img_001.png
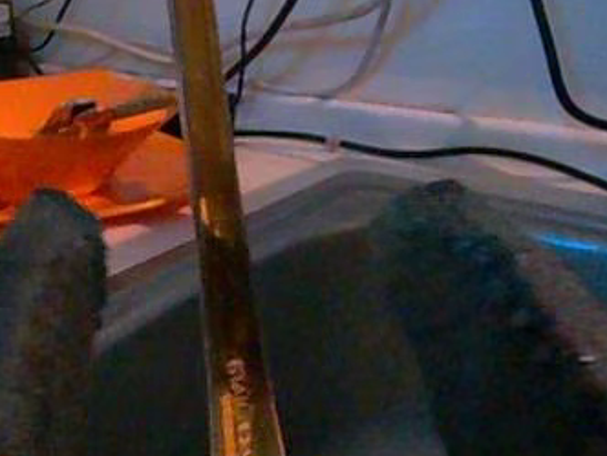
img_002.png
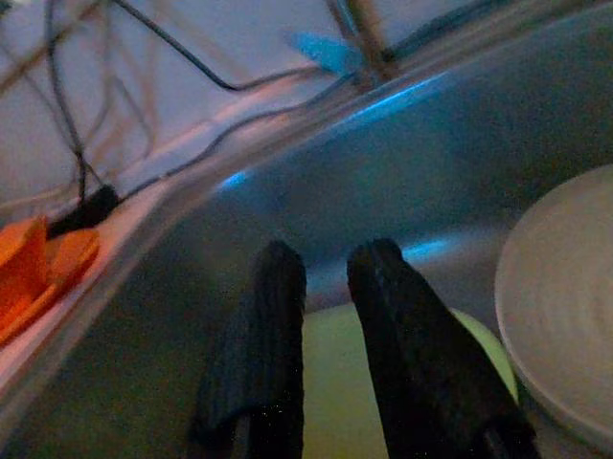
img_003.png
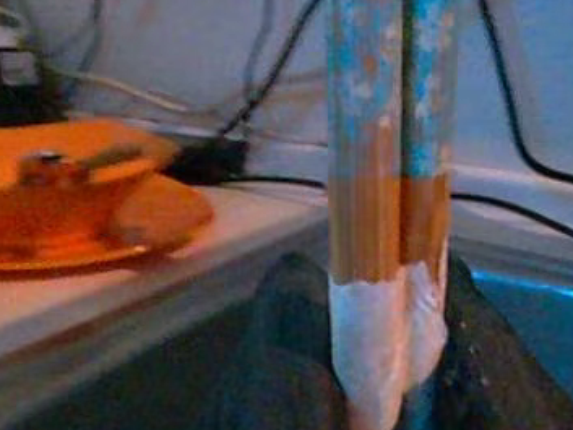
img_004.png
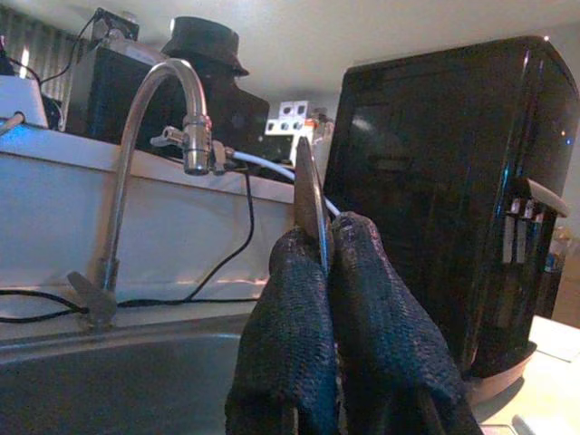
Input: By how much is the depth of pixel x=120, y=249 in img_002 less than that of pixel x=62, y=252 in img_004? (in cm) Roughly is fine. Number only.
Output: 7
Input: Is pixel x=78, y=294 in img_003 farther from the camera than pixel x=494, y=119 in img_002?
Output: Yes.
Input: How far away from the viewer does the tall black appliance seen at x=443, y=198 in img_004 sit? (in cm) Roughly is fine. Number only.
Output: 48
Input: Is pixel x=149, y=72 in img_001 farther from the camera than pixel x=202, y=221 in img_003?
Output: Yes.
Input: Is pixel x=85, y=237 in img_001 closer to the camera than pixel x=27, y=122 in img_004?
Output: Yes.
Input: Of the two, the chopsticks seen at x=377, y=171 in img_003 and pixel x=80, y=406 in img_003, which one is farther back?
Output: pixel x=80, y=406 in img_003
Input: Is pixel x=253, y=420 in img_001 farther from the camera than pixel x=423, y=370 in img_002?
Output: Yes.
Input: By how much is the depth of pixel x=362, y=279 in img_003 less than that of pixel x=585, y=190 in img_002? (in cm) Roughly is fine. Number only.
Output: 23
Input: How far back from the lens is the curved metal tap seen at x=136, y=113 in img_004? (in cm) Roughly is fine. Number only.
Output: 42
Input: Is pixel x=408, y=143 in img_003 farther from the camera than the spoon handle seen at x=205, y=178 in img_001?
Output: No.
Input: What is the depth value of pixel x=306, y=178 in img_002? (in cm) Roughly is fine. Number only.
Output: 37
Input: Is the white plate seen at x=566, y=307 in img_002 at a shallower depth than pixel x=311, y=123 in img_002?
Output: Yes.
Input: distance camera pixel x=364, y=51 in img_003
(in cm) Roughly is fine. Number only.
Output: 6
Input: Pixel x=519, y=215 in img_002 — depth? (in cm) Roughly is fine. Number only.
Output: 34
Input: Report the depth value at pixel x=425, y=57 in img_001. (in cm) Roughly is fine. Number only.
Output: 54
